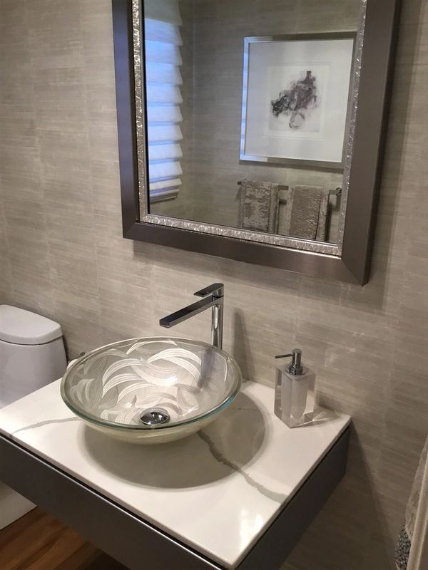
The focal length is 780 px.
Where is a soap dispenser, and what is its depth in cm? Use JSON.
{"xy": [294, 391], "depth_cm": 173.5}
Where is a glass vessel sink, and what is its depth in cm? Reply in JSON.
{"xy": [150, 388], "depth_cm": 187.8}
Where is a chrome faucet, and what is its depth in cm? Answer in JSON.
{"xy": [200, 306], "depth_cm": 180.2}
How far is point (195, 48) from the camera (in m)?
1.796
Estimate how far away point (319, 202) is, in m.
1.700
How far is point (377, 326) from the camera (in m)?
1.708
